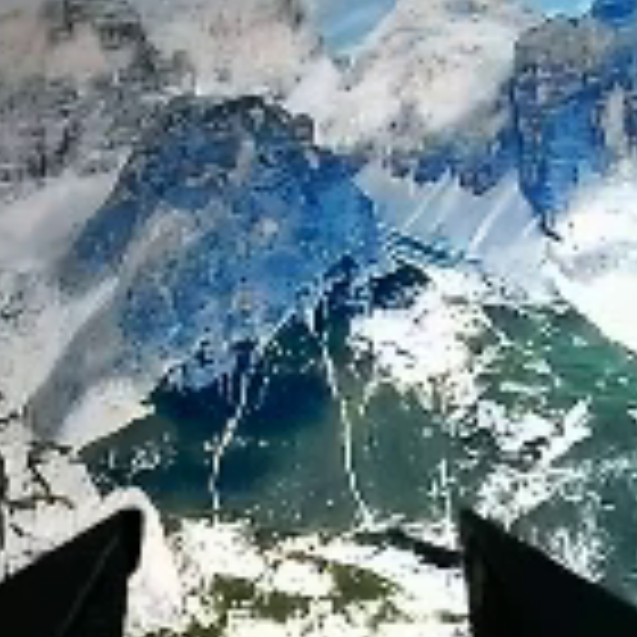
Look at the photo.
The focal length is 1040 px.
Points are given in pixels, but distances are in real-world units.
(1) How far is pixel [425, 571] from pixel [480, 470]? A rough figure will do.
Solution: 0.06 m.
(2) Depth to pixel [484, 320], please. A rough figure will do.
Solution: 0.56 m.
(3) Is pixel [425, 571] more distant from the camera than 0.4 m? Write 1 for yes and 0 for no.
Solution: 1
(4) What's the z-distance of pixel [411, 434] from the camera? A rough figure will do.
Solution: 0.55 m.
